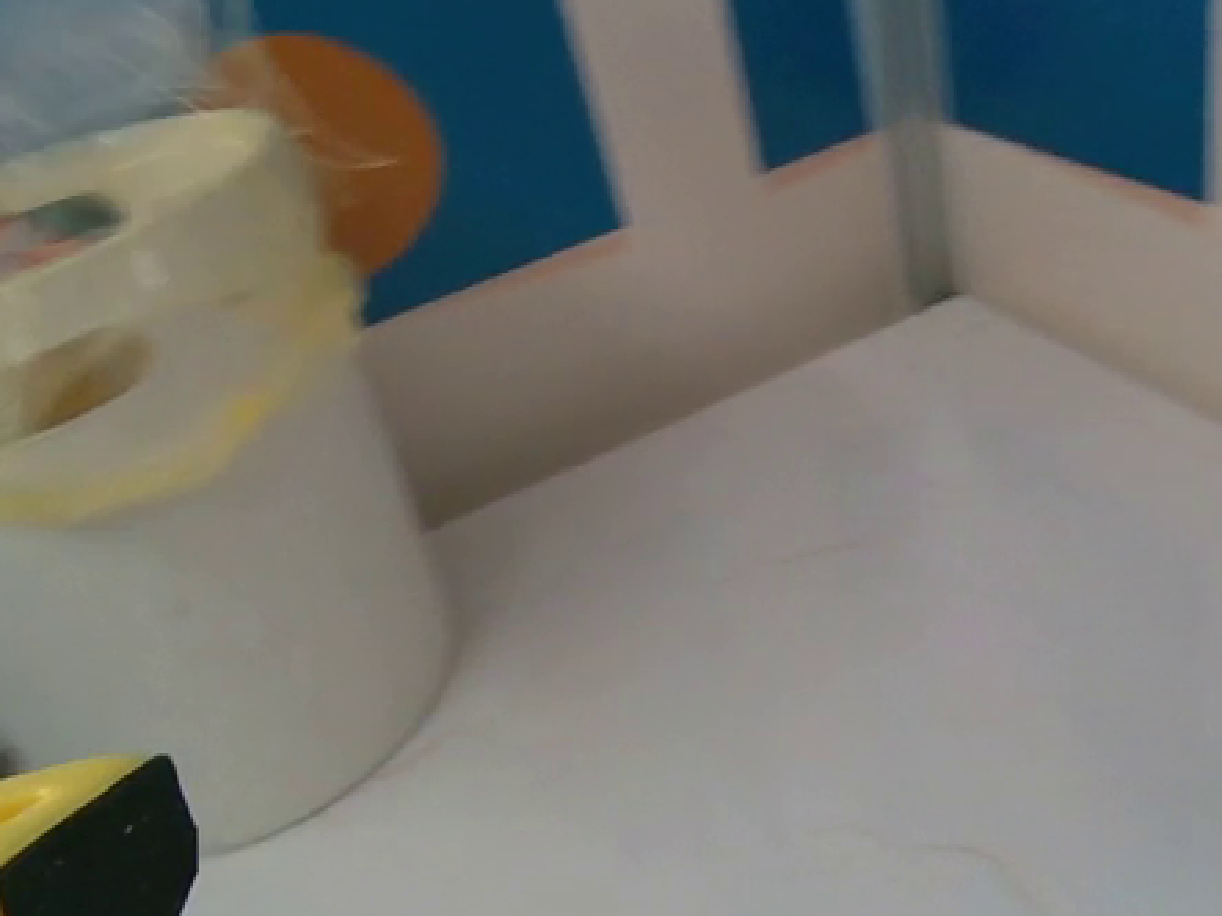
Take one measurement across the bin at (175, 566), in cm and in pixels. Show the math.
Real span ≈ 37.6 cm
Edges: (19, 160), (207, 844)
Span in the image = √((207 − 19)² + (844 − 160)²) = 709 px
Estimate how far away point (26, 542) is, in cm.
41.8
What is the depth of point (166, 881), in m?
0.092
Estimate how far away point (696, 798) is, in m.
0.494
